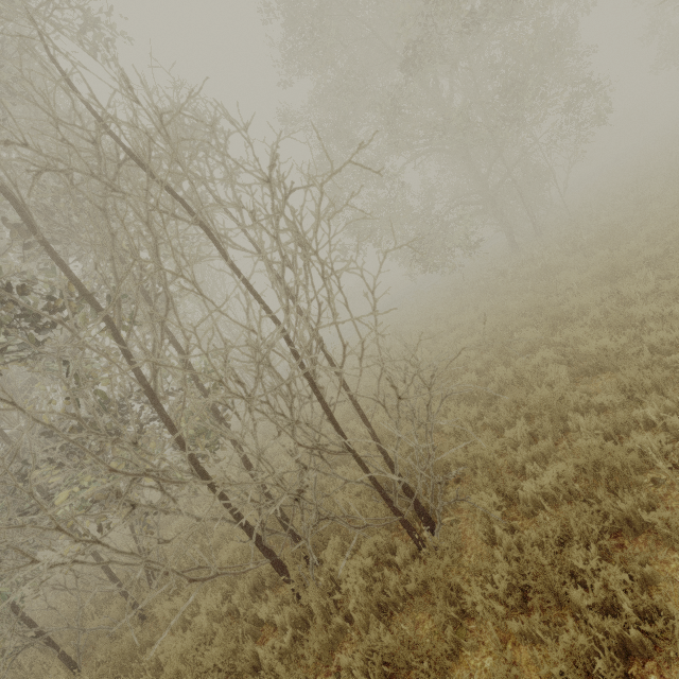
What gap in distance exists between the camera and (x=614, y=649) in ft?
8.39

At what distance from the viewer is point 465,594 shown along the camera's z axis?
11.3ft

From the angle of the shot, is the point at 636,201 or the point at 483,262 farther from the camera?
the point at 483,262

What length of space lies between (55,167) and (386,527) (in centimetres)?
653

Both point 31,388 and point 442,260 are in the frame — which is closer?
point 31,388

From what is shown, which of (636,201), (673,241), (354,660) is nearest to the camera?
(354,660)

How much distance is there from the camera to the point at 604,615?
2.83 metres

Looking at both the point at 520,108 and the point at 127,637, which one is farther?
the point at 520,108

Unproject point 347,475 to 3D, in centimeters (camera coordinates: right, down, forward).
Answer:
(16, 268, 668)

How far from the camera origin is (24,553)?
11.0ft

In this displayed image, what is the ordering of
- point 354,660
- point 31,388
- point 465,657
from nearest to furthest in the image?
point 465,657
point 354,660
point 31,388

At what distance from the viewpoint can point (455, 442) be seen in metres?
5.85

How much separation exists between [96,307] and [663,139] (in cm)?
3110

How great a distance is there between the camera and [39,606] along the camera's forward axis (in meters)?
9.42

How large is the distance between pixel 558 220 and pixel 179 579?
2011 centimetres

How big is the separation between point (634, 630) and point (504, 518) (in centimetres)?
184

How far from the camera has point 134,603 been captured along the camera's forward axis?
22.3 feet

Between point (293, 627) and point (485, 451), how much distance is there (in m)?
3.40

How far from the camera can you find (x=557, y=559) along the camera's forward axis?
3.18m

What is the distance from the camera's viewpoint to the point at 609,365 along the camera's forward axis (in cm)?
550

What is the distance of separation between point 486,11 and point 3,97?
11873 mm

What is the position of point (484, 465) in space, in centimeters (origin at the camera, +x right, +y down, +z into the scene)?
(205, 178, 480)
